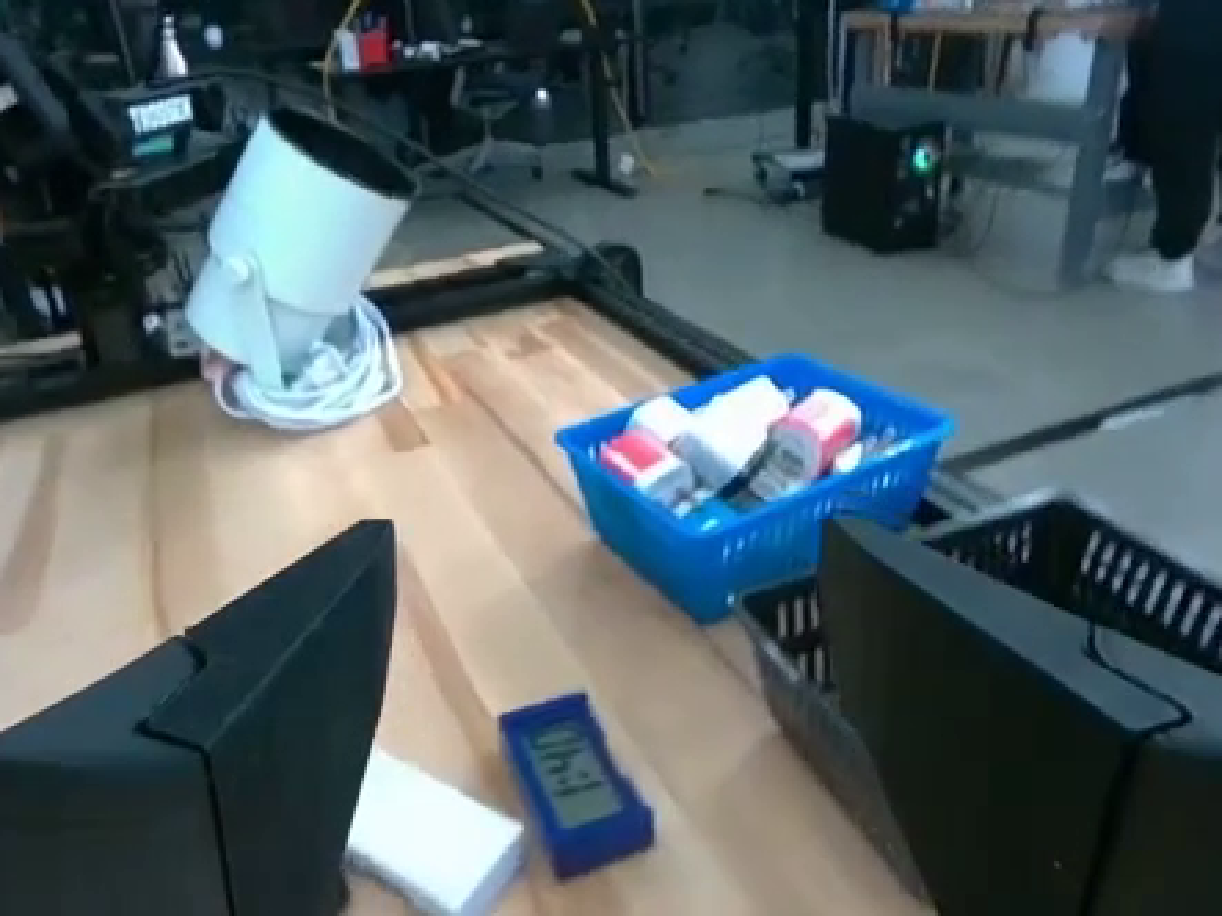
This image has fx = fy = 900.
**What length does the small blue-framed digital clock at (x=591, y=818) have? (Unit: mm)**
Approximately 62 millimetres

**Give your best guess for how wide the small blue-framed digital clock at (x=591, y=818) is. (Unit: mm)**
Approximately 33 millimetres

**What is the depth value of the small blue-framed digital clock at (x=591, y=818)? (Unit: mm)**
Approximately 289 millimetres

